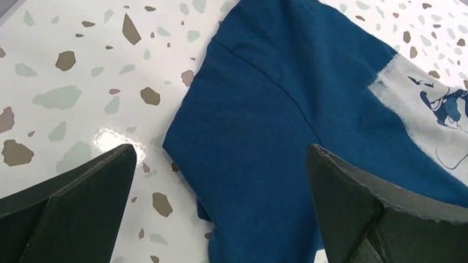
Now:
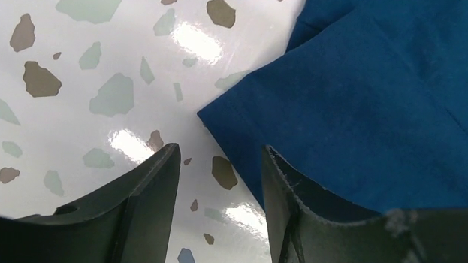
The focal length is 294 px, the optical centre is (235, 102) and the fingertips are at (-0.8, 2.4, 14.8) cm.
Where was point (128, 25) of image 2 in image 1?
[86, 108]
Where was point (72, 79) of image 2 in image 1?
[43, 149]
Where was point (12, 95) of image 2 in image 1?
out of view
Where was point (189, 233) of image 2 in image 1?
[139, 257]
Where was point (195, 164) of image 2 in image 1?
[140, 201]
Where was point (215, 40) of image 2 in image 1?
[148, 114]
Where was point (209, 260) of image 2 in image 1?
out of view
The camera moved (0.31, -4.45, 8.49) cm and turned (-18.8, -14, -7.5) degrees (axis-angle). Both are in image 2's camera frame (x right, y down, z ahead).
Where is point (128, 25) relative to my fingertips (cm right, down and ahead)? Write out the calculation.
In image 1: (86, 108)
Lens distortion: small
With the camera's turn undone = (86, 108) rotated by (18.8, 14, 7.5) degrees = (169, -3)
Disparity in x = 169 - 128 = 41 px
Pixels from centre = 169 - 235 = -66 px
Depth = (focal length * move right - pixels from centre * move ahead) / disparity = (294 * 0.31 - (-66) * 8.49) / 41 = (91.14 - (-560.34)) / 41 = 651.48 / 41 = 15.9 cm
Right of the camera = (x - centre x) * depth / focal length = (128 - 235) * 15.9 / 294 = -5.8 cm
Down from the camera = (y - centre y) * depth / focal length = (25 - 102) * 15.9 / 294 = -4.2 cm
Offset = (right, down, depth) - fingertips = (-5.8, -4.2, 15.9) - (-0.8, 2.4, 14.8) = (-5.0, -6.6, 1.1) cm
Between the fingers? no
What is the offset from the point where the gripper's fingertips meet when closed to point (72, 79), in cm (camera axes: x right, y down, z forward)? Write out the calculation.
In image 1: (43, 149)
Lens distortion: small
With the camera's turn undone = (43, 149) rotated by (18.8, 14, 7.5) degrees = (133, 33)
Disparity in x = 133 - 72 = 61 px
Pixels from centre = 133 - 235 = -102 px
Depth = (focal length * move right - pixels from centre * move ahead) / disparity = (294 * 0.31 - (-102) * 8.49) / 61 = (91.14 - (-865.98)) / 61 = 957.12 / 61 = 15.7 cm
Right of the camera = (x - centre x) * depth / focal length = (72 - 235) * 15.7 / 294 = -8.7 cm
Down from the camera = (y - centre y) * depth / focal length = (79 - 102) * 15.7 / 294 = -1.2 cm
Offset = (right, down, depth) - fingertips = (-8.7, -1.2, 15.7) - (-0.8, 2.4, 14.8) = (-7.9, -3.6, 0.9) cm
Between the fingers? no
